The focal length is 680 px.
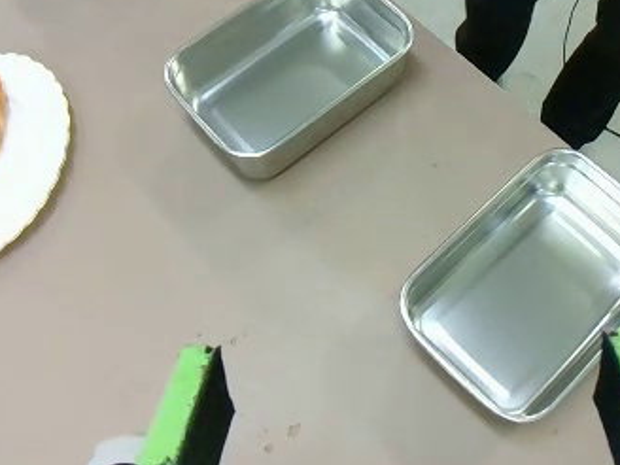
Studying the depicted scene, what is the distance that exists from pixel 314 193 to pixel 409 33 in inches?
5.91

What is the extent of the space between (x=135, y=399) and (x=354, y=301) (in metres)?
0.179

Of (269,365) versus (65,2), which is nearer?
(269,365)

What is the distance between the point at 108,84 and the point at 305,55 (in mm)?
184

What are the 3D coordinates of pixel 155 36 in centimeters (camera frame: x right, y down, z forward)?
(-14.9, -18.2, 61.8)

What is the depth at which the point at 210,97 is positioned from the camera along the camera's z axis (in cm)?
58.2

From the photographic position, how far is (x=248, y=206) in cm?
53.9

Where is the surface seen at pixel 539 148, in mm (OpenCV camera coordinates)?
(189, -68, 537)

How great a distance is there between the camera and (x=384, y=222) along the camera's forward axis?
0.525 m

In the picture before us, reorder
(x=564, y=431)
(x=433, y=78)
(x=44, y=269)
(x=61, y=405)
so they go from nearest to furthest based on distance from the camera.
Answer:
(x=564, y=431), (x=61, y=405), (x=44, y=269), (x=433, y=78)

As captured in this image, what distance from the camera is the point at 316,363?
486mm

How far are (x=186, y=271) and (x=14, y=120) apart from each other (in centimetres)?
22.9

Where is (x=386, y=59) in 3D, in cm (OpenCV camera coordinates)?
(6.5, -14.9, 57.1)

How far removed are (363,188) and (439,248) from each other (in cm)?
9.5

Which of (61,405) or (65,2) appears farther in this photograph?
(65,2)

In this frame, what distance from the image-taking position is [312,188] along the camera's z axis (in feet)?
1.777

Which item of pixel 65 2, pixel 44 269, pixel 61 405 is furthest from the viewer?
pixel 65 2

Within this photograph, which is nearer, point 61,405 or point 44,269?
point 61,405

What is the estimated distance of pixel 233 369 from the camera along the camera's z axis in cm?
48.9

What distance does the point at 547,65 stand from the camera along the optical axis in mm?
1658

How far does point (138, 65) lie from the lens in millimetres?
605

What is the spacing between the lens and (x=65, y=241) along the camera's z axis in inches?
21.28

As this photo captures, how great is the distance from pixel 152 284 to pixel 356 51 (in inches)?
10.47
